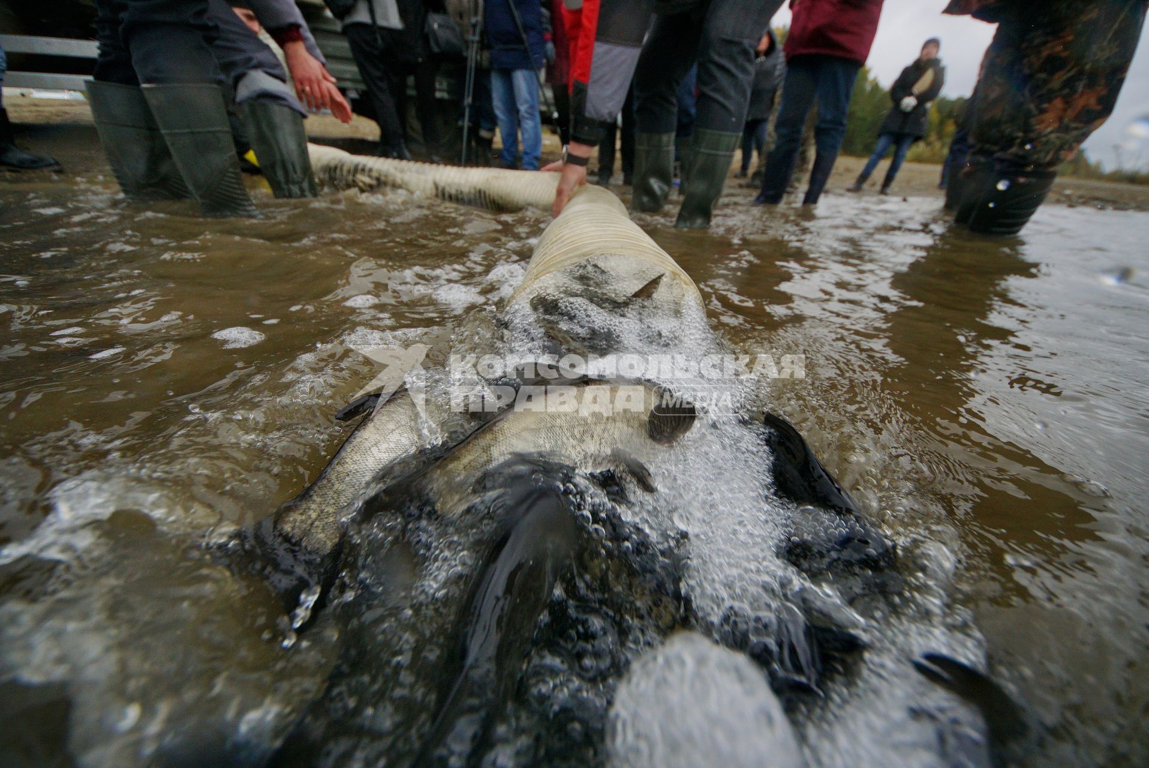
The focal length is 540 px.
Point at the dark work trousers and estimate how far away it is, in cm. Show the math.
Position in the image: (793, 120)
Opposite edges: (779, 201), (831, 56)
Span in the image = √((831 − 779)² + (201 − 56)²) = 154 px
Actual span ≈ 72.5 cm
Depth = focal length × actual span / span in the image = 540 × 72.5 / 154 = 254.2 cm
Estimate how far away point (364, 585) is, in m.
0.77
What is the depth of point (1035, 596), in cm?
79.3
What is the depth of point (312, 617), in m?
0.76
